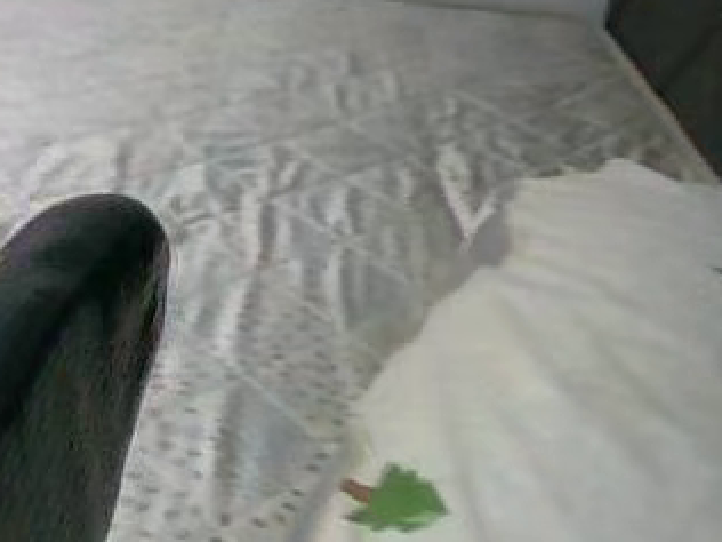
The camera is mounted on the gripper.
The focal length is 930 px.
Q1. Find the depth of the spot at pixel (295, 126).
A1. 1037 millimetres

Q2. how far away is the spot at pixel (565, 433) from the camera in this shot
A2. 432 millimetres

Q3. Compute the depth difference, the spot at pixel (519, 378) minus the spot at pixel (90, 437).
A3. 383 millimetres

Q4. Measure the spot at pixel (295, 126) to the spot at pixel (519, 378), straight line.
A4. 627 millimetres

Q5. Which is closer: the spot at pixel (250, 323), the spot at pixel (373, 408)?
A5. the spot at pixel (373, 408)

